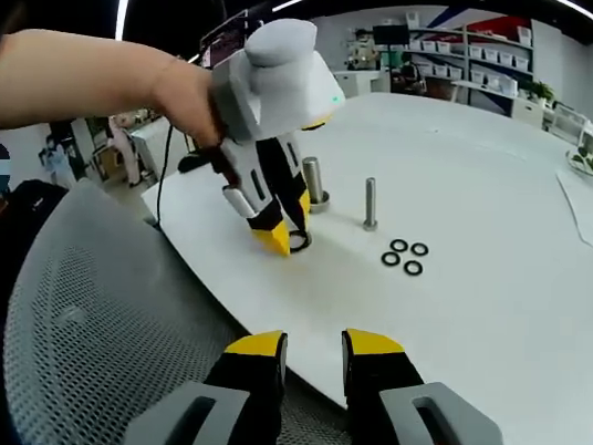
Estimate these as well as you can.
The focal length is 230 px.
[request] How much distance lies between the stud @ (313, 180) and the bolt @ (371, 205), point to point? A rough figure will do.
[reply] 8 cm
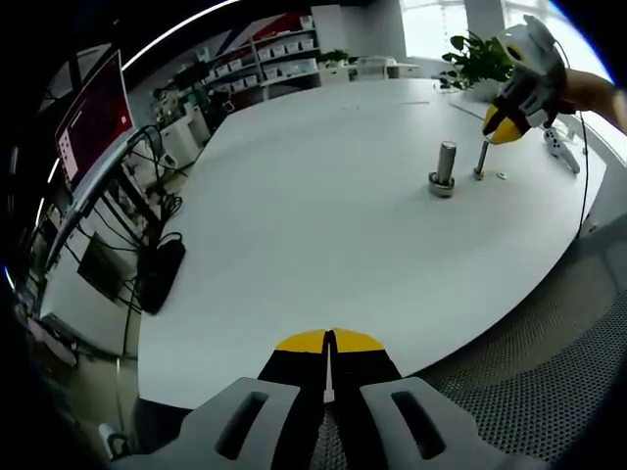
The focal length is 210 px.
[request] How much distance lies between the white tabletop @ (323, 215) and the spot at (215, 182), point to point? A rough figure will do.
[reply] 26 cm
